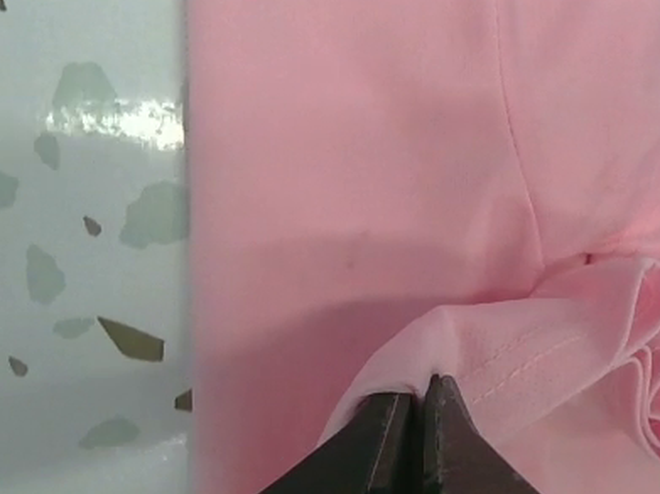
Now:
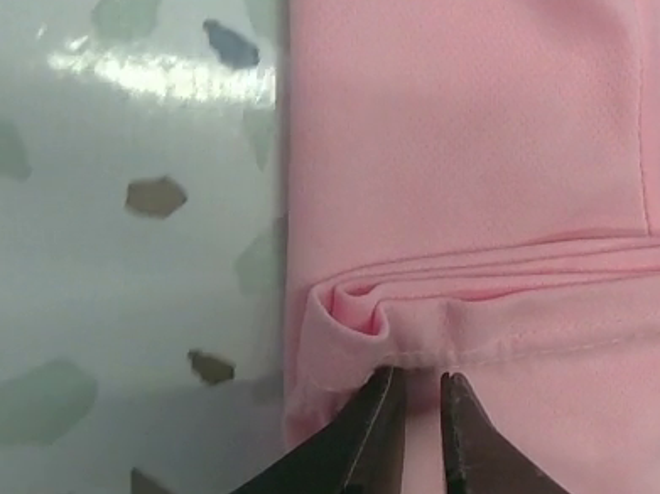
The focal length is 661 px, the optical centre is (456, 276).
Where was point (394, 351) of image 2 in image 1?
moved
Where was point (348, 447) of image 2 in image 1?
on the gripper
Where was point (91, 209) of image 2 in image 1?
out of view
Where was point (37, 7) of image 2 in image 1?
out of view
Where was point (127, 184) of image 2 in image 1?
out of view
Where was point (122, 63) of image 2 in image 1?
out of view
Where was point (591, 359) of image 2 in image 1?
out of view
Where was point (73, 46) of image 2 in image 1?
out of view
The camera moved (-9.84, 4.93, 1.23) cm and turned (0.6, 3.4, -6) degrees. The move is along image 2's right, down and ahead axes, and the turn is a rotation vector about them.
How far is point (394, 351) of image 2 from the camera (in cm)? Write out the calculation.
Match in image 1: it moved, so can't triangulate
Depth ≈ 14.5 cm
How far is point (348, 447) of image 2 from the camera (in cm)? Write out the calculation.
Match in image 1: it moves with the camera, so can't triangulate
Depth ≈ 9.7 cm
